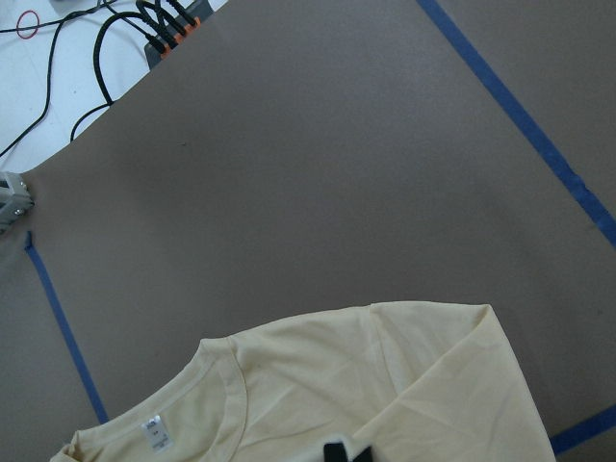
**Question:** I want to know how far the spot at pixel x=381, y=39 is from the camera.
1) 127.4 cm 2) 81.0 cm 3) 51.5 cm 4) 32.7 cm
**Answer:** 4

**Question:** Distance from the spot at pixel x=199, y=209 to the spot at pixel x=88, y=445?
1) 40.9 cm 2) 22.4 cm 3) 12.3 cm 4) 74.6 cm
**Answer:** 2

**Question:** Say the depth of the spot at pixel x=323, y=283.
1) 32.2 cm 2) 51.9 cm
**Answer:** 1

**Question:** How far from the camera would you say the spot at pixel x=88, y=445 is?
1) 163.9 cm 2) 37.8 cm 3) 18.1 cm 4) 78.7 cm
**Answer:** 2

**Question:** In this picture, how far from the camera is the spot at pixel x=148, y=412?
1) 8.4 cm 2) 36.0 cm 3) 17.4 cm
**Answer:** 2

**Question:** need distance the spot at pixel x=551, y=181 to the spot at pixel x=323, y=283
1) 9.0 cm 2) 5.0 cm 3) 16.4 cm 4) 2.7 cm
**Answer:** 3

